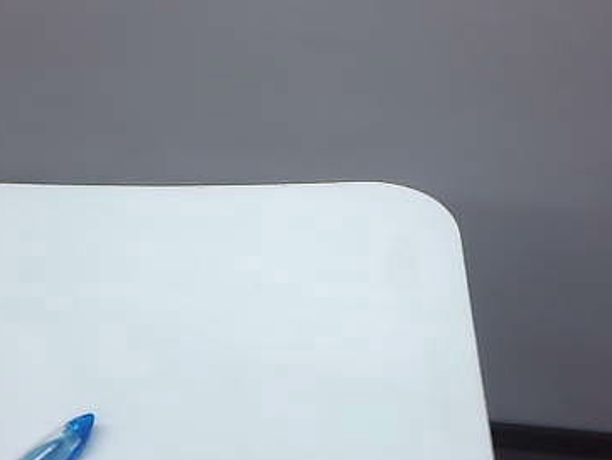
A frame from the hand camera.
Operator: The white table at (255,312) is how far from the camera?
A: 78.8 centimetres
B: 39.8 centimetres
C: 20.1 centimetres
Robot: B
Operator: From where this photo was taken, how far away is the point at (4,113)?
A: 48.2 centimetres
B: 27.7 centimetres
C: 83.8 centimetres
D: 145.9 centimetres
Robot: C
Operator: What's the range from the camera to the point at (403,447)?
A: 33.5 centimetres
B: 68.6 centimetres
Robot: A
Operator: Is the point at (125,21) nearer to the point the photo was taken from than the point at (523,310)?
A: Yes
B: No
Robot: A
Operator: Pick the farther one: the point at (567,233) or the point at (86,230).
A: the point at (567,233)
B: the point at (86,230)
Robot: A
Operator: How far is the point at (86,230) located from the white table at (255,312)?
A: 2.8 centimetres
B: 12.2 centimetres
C: 5.8 centimetres
Robot: B
Operator: So how far away from us is the point at (311,371) in this picture?
A: 14.5 centimetres
B: 23.1 centimetres
C: 9.1 centimetres
D: 36.8 centimetres
Robot: D
Operator: Estimate the real-world distance between the point at (403,447) and the point at (523,310).
A: 130.9 centimetres
B: 66.5 centimetres
Robot: B
